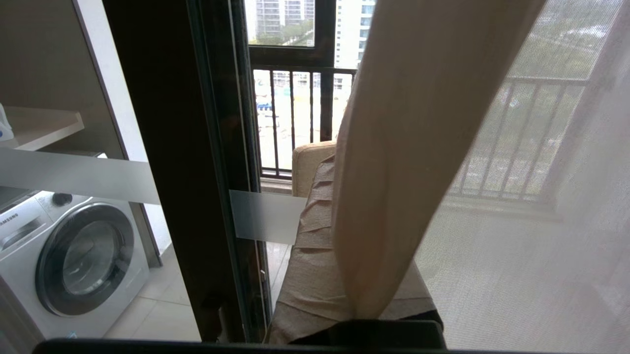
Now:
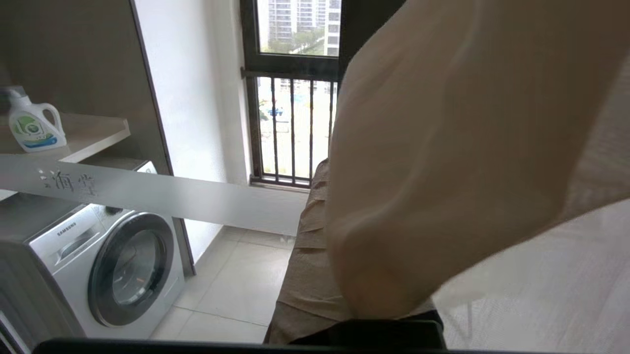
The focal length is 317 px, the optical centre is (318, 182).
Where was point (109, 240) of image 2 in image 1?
[57, 231]
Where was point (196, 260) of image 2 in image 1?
[162, 252]
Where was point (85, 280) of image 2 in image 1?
[32, 271]
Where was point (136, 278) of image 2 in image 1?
[94, 269]
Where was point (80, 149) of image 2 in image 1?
[27, 142]
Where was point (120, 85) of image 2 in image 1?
[68, 77]
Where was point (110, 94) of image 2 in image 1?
[58, 87]
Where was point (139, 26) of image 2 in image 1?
[80, 17]
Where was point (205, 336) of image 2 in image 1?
[167, 324]
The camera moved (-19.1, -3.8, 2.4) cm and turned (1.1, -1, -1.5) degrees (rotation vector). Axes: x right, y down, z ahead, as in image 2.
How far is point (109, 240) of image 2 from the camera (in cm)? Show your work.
Same point in image 1: (57, 231)
Lens distortion: small
With the camera's turn undone = (57, 231) rotated by (-1.1, 1, 1.5) degrees = (64, 230)
Disparity in x = 64 - 109 = -45 px
Pixels from centre = 64 - 318 = -254 px
Depth = (focal length · move right - pixels from centre · move ahead) / disparity = (317 · (-19.1) - (-254) · 2.4) / (-45) = (-6054.7 - (-609.6)) / (-45) = -5445.1 / (-45) = 121.0 cm
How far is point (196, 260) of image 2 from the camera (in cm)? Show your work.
Same point in image 1: (162, 252)
Lens distortion: small
With the camera's turn undone = (162, 252) rotated by (-1.1, 1, 1.5) degrees = (166, 254)
Disparity in x = 166 - 196 = -30 px
Pixels from centre = 166 - 318 = -152 px
Depth = (focal length · move right - pixels from centre · move ahead) / disparity = (317 · (-19.1) - (-152) · 2.4) / (-30) = (-6054.7 - (-364.8)) / (-30) = -5689.9 / (-30) = 189.7 cm
